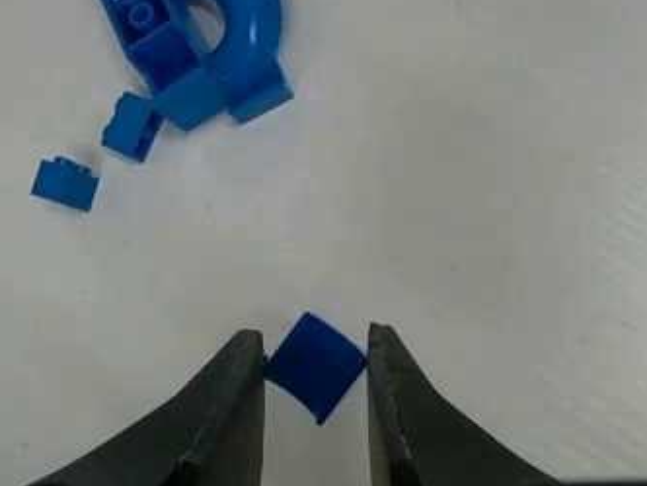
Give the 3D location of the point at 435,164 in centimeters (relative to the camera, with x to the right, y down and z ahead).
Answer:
(2.7, -1.9, 18.5)

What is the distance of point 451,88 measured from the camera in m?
0.187

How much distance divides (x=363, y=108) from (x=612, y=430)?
3.75 inches

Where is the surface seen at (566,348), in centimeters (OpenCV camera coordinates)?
(5.5, 2.4, 17.2)

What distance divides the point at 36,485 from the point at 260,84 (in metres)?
0.131

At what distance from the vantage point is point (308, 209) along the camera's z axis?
0.192 metres

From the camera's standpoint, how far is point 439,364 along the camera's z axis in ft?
0.586

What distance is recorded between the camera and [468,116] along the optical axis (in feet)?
0.606

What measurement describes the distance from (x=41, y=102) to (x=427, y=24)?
0.109 metres

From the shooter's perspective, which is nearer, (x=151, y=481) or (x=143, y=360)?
(x=151, y=481)

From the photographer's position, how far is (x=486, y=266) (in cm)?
17.9

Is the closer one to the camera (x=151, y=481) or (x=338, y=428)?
(x=151, y=481)

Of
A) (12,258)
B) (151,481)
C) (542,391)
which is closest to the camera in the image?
(151,481)

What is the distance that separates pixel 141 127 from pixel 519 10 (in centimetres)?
9.9

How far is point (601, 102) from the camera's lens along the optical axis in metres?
0.177

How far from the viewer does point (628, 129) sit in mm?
174

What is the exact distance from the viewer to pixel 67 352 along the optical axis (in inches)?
8.05

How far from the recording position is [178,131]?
20.5 cm

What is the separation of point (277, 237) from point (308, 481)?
0.195 feet

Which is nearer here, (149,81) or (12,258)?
(149,81)

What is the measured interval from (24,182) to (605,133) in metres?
0.153

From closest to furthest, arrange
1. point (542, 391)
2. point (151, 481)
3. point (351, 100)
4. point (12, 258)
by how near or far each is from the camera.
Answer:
point (151, 481) → point (542, 391) → point (351, 100) → point (12, 258)

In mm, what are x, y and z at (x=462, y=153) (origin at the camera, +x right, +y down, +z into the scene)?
(33, -21, 184)
